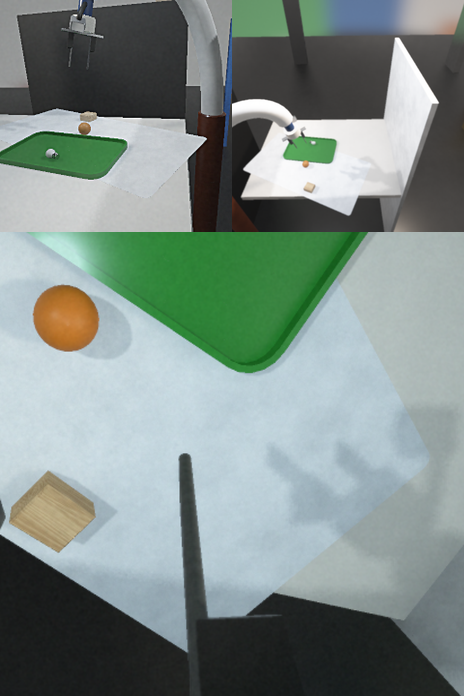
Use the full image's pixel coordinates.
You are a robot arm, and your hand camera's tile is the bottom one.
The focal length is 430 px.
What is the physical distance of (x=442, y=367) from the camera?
412 millimetres

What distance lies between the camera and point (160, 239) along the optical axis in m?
0.27

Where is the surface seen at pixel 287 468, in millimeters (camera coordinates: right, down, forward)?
(49, 4, 399)

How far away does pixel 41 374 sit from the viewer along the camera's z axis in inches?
11.13

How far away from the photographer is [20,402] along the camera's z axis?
0.29 metres

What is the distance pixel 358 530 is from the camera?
1.551 ft

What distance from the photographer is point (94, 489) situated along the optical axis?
1.105 ft

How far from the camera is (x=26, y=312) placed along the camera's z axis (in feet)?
0.86

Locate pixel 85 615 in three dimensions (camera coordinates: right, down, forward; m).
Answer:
(-0.267, 0.274, 0.750)

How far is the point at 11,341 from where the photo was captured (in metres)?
0.27

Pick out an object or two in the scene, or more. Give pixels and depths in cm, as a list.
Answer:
- block (52, 512): 30.5 cm
- ball (66, 318): 23.8 cm
